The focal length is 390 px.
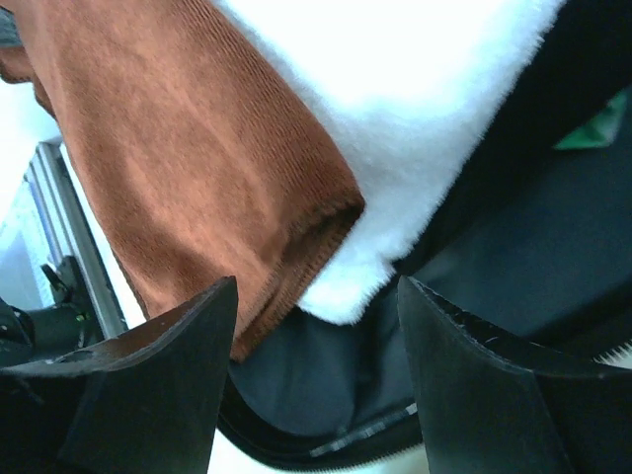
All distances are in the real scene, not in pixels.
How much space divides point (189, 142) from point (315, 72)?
0.061 m

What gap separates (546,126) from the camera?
0.163m

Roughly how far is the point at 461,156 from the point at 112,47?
15.1 centimetres

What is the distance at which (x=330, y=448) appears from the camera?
0.523 ft

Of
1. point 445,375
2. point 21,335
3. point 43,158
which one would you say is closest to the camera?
point 445,375

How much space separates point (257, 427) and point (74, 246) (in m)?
0.464

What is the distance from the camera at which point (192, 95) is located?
14.7 cm

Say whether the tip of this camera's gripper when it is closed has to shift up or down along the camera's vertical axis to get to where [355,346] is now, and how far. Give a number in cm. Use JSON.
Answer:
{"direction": "down", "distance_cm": 4.7}

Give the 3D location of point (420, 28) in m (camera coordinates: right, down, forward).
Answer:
(0.032, -0.065, 0.121)

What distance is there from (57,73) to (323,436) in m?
0.208

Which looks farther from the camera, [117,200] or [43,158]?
[43,158]

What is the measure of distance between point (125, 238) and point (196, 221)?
4.3cm

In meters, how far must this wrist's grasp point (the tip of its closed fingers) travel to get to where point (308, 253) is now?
0.015

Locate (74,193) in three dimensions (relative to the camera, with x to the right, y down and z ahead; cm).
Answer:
(-35.9, -6.3, 57.0)

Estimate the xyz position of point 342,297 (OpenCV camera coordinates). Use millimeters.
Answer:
(13, 32, 204)

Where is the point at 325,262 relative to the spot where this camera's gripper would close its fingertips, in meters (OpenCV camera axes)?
(0.004, -0.006, 0.018)

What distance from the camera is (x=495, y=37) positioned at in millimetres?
117

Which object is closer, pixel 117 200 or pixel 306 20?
pixel 306 20

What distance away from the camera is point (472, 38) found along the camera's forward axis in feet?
0.386

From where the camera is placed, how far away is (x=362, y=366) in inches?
8.05

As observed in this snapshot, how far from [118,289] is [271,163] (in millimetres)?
409

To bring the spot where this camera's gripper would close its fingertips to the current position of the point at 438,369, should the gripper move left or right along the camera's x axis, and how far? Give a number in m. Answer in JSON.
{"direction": "right", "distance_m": 0.032}

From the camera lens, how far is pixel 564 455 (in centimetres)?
5.4

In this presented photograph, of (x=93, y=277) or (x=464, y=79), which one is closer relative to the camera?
(x=464, y=79)

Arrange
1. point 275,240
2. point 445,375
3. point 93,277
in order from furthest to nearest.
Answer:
point 93,277 > point 275,240 > point 445,375

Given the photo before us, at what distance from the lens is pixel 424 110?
0.131m

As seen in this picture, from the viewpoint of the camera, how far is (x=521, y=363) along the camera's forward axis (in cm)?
6.7
